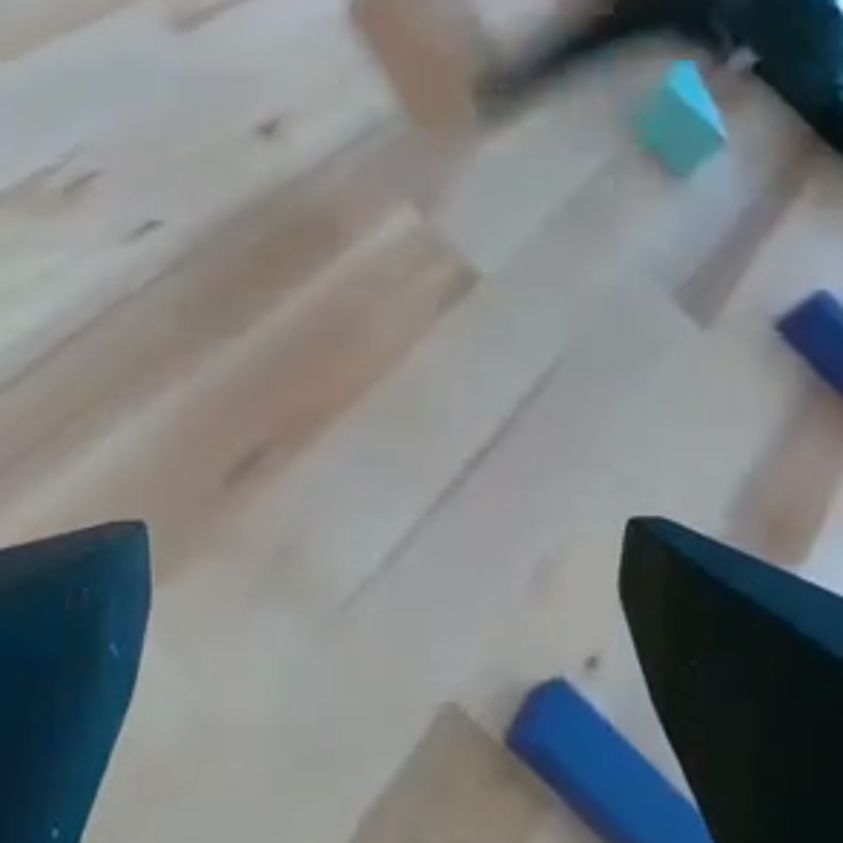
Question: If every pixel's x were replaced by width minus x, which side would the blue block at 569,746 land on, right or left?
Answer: left

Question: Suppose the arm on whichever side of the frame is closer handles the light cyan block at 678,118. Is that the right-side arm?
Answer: yes

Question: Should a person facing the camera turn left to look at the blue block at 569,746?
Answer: yes

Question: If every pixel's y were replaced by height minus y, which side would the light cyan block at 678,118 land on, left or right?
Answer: right

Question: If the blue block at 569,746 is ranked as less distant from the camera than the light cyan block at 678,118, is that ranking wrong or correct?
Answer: correct

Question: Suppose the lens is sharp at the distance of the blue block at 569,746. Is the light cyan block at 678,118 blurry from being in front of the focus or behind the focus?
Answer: behind the focus

